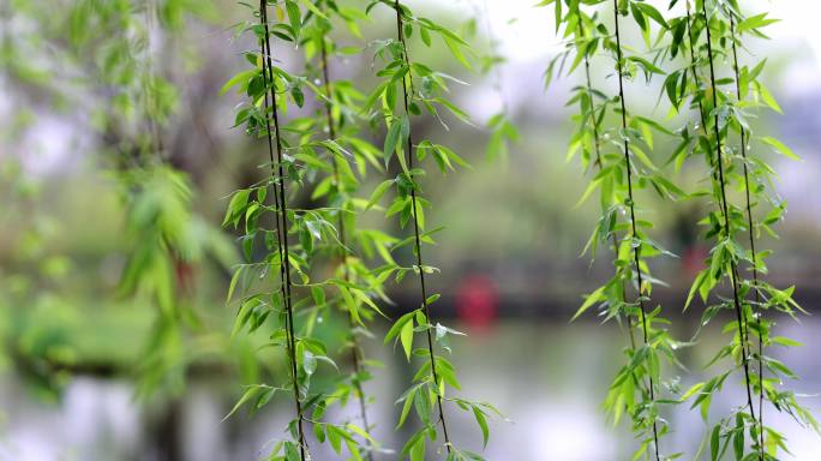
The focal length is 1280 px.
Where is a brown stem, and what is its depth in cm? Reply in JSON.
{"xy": [751, 252], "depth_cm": 104.9}
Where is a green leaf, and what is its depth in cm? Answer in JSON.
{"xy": [391, 139], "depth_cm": 96.5}
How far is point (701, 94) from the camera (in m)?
1.060
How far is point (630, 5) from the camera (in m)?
1.046
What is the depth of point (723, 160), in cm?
107.1
